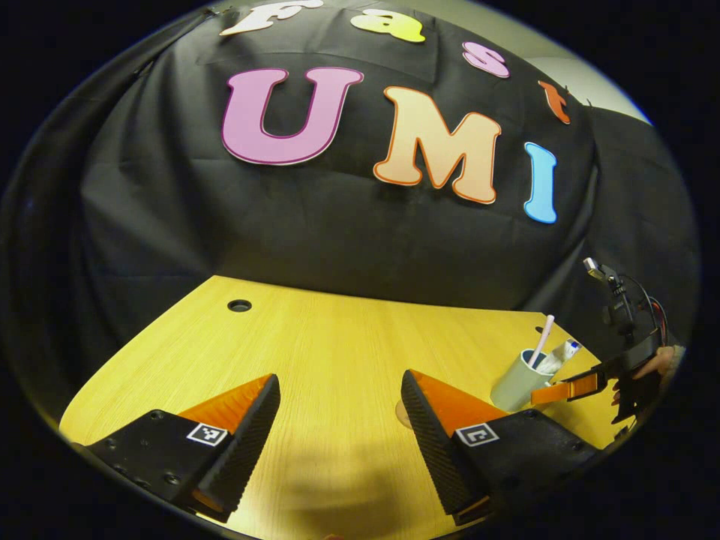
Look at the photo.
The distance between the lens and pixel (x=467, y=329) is 53.6 cm.
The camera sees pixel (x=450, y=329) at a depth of 52.6 cm.
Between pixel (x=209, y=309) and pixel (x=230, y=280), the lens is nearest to pixel (x=209, y=309).
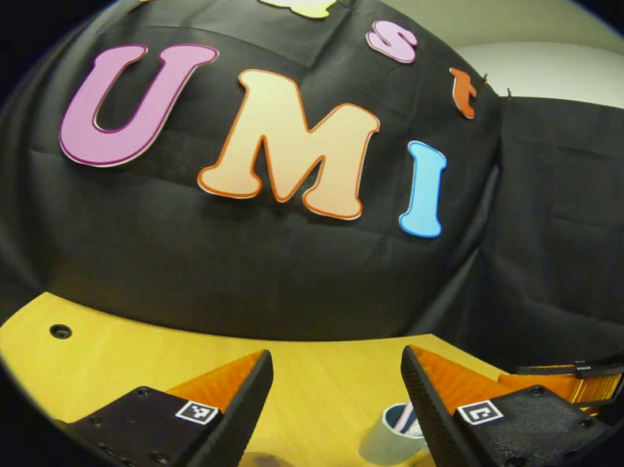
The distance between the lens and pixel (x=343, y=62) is 49.9 cm.
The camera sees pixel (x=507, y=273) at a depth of 70.1 cm.
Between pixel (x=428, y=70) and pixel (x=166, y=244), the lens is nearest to pixel (x=166, y=244).
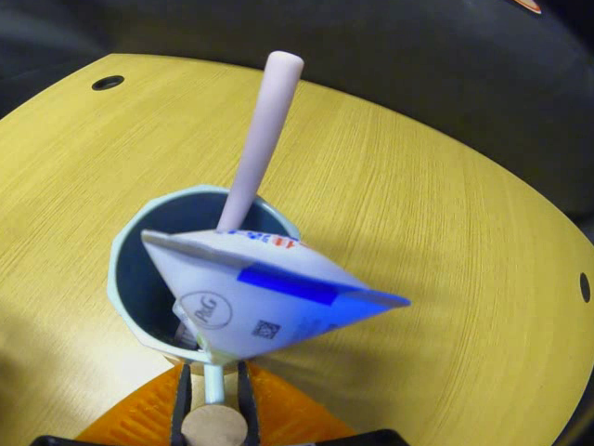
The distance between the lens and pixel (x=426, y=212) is 28.2 cm.
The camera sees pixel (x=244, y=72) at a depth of 39.9 cm.
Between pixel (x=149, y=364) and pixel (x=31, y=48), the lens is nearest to pixel (x=149, y=364).
